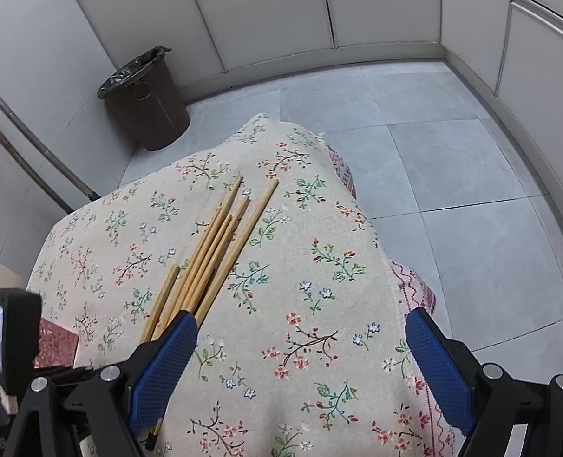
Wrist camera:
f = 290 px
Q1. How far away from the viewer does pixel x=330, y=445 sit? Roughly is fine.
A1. ~16 centimetres

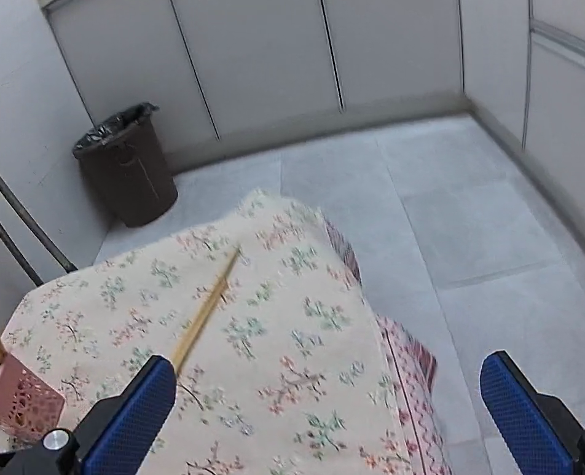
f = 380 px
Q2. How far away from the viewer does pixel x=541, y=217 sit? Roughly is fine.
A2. ~72 centimetres

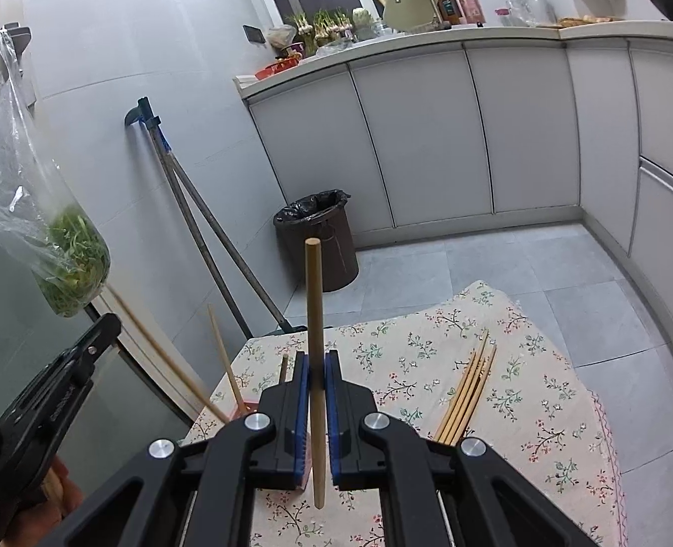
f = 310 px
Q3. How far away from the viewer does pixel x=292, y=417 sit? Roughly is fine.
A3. ~8 centimetres

